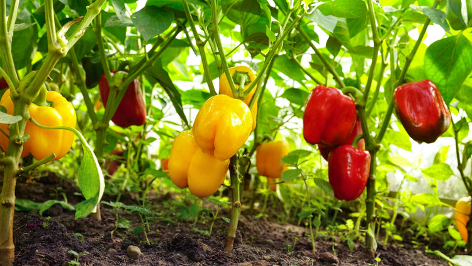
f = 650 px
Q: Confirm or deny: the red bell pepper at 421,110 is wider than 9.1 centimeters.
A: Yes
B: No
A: B
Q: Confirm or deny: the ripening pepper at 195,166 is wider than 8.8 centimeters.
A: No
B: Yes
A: A
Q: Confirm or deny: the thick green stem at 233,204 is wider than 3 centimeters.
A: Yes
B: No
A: B
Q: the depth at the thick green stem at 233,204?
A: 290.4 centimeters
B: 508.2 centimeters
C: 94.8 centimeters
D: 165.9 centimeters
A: C
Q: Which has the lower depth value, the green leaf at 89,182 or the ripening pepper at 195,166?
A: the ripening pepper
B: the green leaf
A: B
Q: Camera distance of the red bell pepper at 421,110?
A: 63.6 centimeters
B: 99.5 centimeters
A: B
